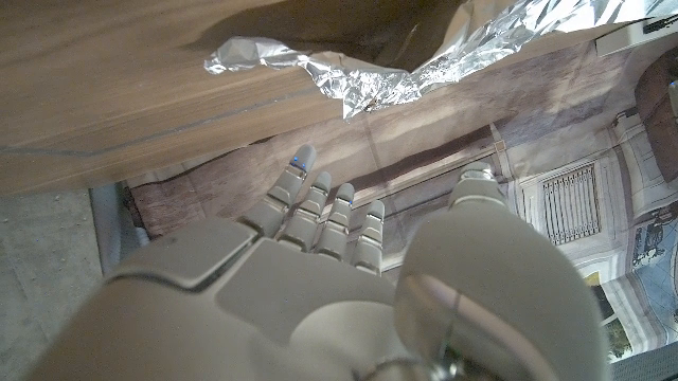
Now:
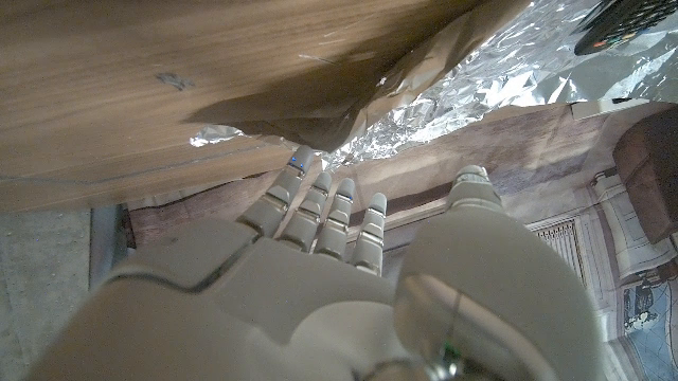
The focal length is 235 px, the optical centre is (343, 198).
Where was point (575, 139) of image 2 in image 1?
[598, 78]
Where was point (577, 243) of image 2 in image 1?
[595, 187]
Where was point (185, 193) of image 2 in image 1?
[189, 165]
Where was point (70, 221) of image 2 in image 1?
[69, 203]
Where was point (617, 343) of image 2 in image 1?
[624, 279]
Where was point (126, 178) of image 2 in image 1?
[130, 146]
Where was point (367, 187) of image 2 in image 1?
[382, 145]
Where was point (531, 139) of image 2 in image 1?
[552, 81]
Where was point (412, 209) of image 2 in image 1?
[430, 164]
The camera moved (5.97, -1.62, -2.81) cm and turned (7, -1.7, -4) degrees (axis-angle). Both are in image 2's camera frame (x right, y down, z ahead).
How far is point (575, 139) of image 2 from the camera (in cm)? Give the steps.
Match in image 1: (598, 78)
Lens distortion: small, but non-square pixels can throw off triangulation
Depth by eye ≈ 66.8 cm
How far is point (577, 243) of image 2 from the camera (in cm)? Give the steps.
Match in image 1: (595, 187)
Lens distortion: small
Without the rotation = (595, 187) rotated by (-7, 1.7, 4) degrees = (611, 234)
Parallax in x = 611 - 577 = 34 px
Pixels from centre = 611 - 343 = 268 px
Depth = (focal length × move right - pixels from centre × move ahead) / parallax = (235 × 5.97 - 268 × (-2.81)) / 34 = (1402.95 - (-753.08)) / 34 = 2156.03 / 34 = 63.4 cm
